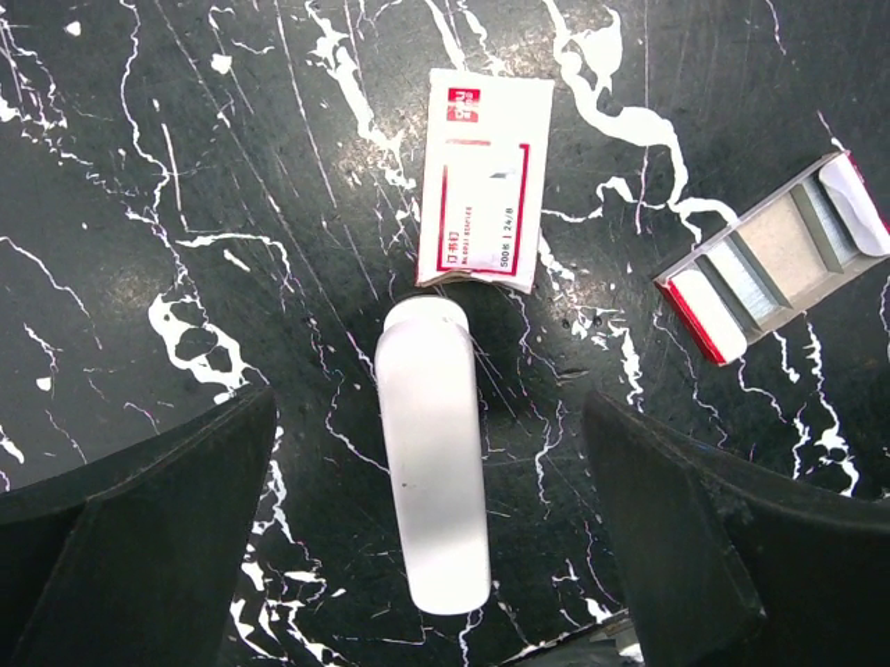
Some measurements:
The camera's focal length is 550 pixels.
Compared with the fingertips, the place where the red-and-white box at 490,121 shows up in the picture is higher.
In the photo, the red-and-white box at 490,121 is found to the right of the gripper.
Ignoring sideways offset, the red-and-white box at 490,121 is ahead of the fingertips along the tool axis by 79 mm.
